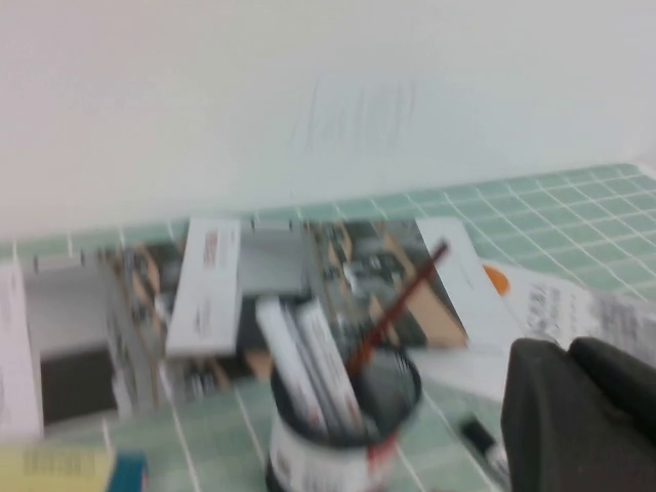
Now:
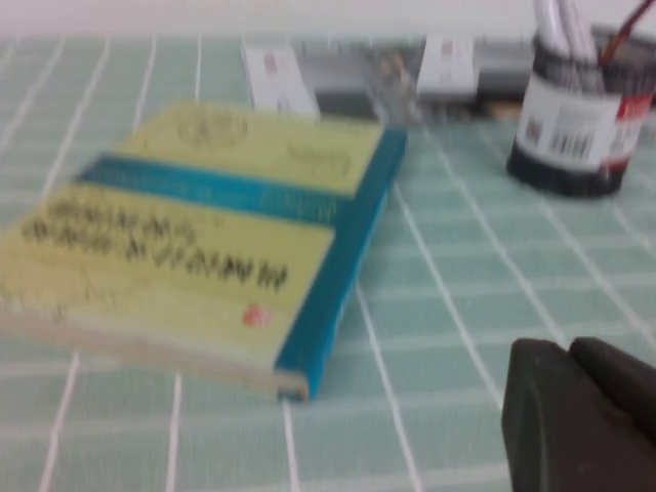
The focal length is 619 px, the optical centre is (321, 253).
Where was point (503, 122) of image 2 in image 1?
[265, 383]
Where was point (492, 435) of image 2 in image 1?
out of view
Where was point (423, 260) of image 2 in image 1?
out of view
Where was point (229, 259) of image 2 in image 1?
out of view
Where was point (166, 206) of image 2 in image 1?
out of view
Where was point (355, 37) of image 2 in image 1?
[104, 232]
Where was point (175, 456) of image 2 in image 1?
out of view
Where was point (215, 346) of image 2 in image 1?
out of view
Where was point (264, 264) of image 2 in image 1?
out of view
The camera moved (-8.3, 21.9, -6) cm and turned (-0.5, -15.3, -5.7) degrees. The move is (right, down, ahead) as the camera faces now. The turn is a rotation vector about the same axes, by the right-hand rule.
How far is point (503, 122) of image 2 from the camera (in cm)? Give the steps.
Same point in image 1: (265, 383)
Lens distortion: small
Without the rotation = (265, 383) rotated by (0.5, 15.3, 5.7) degrees = (419, 381)
Disparity in y = 381 - 122 = 259 px
Pixels from centre = 381 - 253 = 128 px
Depth = (focal length * move down - pixels from centre * move ahead) / disparity = (619 * 21.9 - 128 * (-6)) / 259 = (13556.1 - (-768)) / 259 = 14324.1 / 259 = 55.3 cm
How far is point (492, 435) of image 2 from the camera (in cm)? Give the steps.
Same point in image 1: out of view, so can't triangulate
Depth: about 27.6 cm
